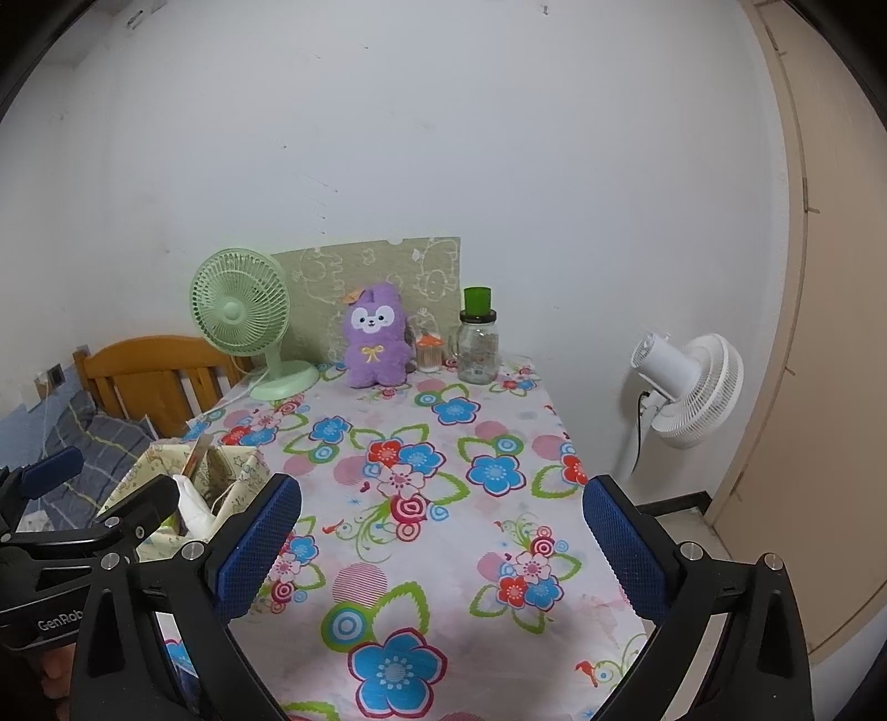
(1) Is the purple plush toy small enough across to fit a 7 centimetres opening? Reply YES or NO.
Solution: NO.
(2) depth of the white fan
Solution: It's roughly 60.1 centimetres from the lens.
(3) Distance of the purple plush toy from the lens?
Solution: 66.7 centimetres.
